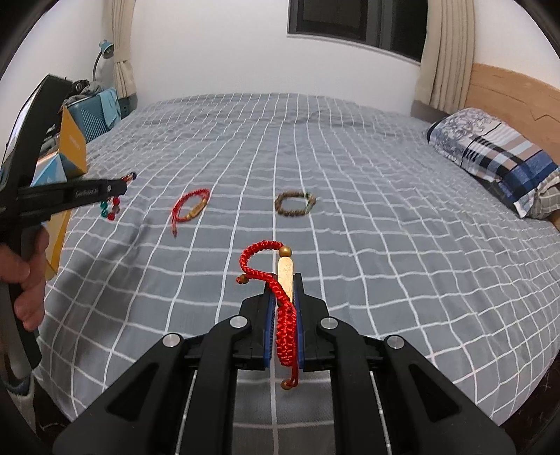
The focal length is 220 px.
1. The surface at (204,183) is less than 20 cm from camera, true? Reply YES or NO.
NO
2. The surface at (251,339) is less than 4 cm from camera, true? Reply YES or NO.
NO
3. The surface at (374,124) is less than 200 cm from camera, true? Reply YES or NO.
YES
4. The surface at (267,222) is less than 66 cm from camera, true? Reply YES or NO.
YES
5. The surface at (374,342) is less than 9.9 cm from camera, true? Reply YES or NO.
YES
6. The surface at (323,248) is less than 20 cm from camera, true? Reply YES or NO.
NO
